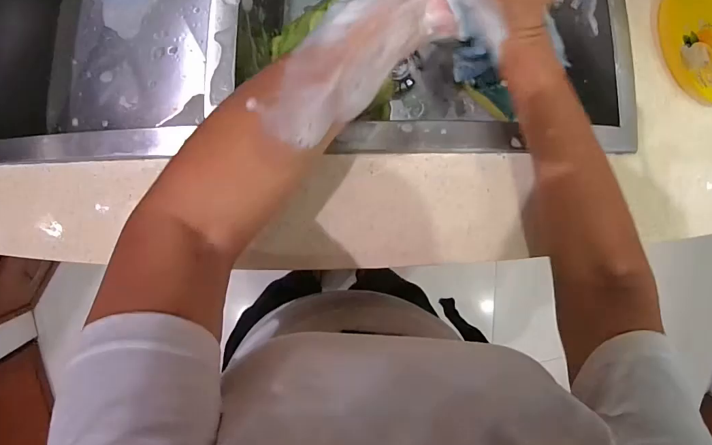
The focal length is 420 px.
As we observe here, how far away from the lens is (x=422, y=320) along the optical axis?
398mm

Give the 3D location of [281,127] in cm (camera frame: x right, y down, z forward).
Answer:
(-4.4, -5.5, 23.7)

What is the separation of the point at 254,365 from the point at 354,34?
21.0 centimetres

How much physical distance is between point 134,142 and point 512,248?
576 mm

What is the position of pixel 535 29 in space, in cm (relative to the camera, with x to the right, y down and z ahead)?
(13.0, -14.0, 26.4)

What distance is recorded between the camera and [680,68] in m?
0.315

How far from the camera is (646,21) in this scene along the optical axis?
0.328 meters

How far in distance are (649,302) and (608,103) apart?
0.679 ft

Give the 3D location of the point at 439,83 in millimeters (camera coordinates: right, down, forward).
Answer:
(108, -181, 521)

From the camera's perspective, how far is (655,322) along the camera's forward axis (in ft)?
0.831

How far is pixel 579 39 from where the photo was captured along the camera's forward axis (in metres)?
0.387

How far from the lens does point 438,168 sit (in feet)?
1.136

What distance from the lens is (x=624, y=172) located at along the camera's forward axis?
1.177 ft

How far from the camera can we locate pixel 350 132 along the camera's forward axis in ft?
1.097

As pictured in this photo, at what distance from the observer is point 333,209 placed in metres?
0.345

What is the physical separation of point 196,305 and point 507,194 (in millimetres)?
270

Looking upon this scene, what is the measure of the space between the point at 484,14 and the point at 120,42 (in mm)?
518
